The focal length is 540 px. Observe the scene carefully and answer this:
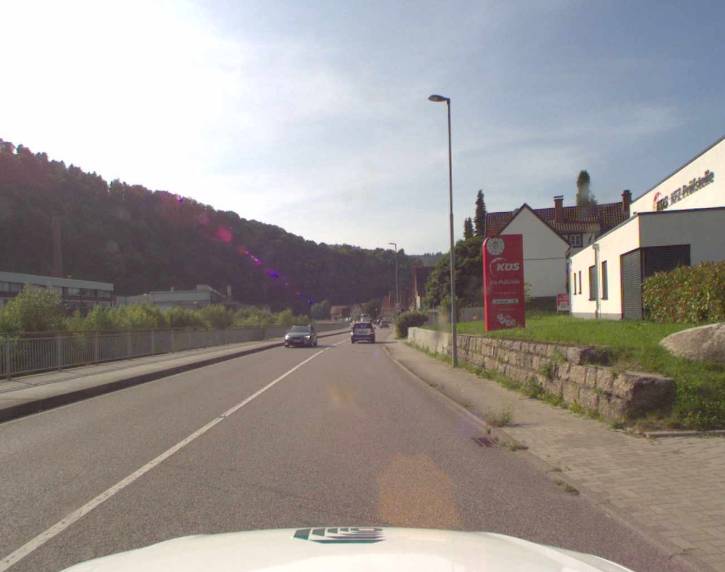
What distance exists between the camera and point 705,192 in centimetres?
2163

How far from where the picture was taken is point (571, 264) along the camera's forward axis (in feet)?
98.3

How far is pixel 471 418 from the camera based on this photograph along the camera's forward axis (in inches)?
336

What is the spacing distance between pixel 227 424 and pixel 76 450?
224cm

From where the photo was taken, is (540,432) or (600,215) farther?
(600,215)

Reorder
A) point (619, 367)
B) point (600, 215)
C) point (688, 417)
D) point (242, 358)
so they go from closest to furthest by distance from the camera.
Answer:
point (688, 417)
point (619, 367)
point (242, 358)
point (600, 215)

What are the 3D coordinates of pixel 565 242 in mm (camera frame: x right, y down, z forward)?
(15965, -3298, 44499)

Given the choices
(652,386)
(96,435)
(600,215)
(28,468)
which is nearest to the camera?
(28,468)

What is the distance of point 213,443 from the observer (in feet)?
22.2

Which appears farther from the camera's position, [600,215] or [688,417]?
[600,215]

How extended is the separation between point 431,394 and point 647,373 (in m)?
5.15

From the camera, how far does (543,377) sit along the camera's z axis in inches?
387

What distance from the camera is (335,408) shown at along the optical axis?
31.9ft

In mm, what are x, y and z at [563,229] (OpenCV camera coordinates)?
(17010, -4630, 47930)

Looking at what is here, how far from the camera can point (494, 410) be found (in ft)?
28.9

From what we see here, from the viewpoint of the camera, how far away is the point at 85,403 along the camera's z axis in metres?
10.7

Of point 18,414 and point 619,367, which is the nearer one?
point 619,367

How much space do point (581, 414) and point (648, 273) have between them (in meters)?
10.8

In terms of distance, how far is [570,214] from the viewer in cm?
5077

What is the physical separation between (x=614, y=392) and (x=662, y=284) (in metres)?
8.03

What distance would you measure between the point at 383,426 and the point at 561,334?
4.56m

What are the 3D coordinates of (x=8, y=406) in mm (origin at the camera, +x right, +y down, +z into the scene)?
(-6260, 2097, 9071)

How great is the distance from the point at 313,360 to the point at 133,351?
7350 millimetres
